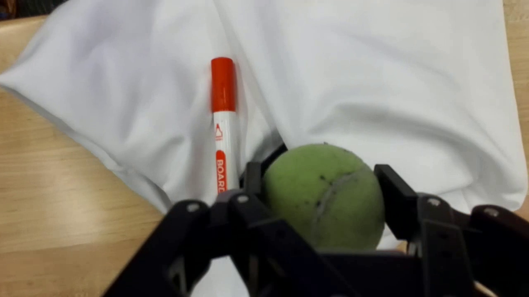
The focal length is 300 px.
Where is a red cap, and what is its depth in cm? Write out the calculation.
Location: (223, 85)
Edge pixels: (223, 57), (223, 110)
Apparent size = 110 − 57 = 53 px
Physical size ≈ 3.7 cm
Depth = focal length × physical size ÷ apparent size = 300 × 3.7 ÷ 53 = 20.9 cm
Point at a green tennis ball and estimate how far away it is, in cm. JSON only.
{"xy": [326, 202], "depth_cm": 13.0}
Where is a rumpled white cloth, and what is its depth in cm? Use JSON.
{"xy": [393, 83], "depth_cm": 20.0}
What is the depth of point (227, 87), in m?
0.208
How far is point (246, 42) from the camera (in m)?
0.204
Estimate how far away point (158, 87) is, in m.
0.203
